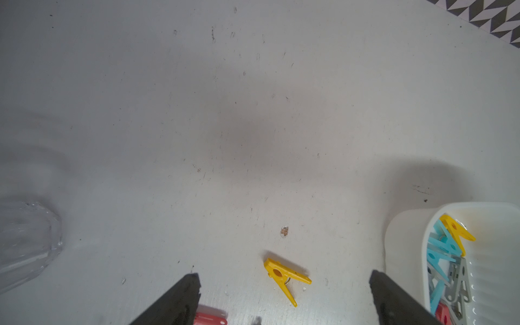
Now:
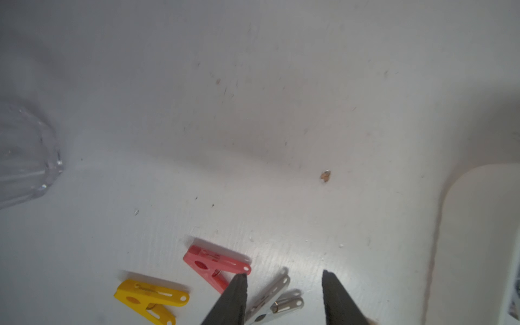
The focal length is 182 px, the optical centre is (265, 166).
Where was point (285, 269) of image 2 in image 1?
[258, 318]
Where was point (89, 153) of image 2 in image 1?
[88, 232]
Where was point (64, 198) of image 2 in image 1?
[58, 276]
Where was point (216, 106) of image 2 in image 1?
[195, 185]
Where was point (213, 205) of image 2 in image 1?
[193, 266]
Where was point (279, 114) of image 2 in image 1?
[244, 187]
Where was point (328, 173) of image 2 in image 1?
[286, 228]
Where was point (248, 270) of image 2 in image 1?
[224, 323]
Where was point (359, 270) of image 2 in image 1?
[323, 311]
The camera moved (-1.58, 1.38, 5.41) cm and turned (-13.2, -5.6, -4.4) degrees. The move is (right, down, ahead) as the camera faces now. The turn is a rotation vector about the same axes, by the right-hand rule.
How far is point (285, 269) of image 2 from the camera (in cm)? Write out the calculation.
In image 1: (258, 318)
Lens distortion: small, but non-square pixels can throw off triangulation
Depth ≈ 17.4 cm
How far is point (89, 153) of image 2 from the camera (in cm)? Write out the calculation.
In image 1: (88, 232)
Lens distortion: small
Corrected for the turn = (88, 232) rotated by (13.2, 5.6, 4.4) degrees = (124, 173)
Parallax in x = 124 - 89 = 35 px
Pixels from centre = 124 - 265 = -141 px
Depth = (focal length × move right - pixels from centre × move ahead) / parallax = (182 × (-1.58) - (-141) × 5.41) / 35 = (-287.56 - (-762.81)) / 35 = 475.25 / 35 = 13.6 cm
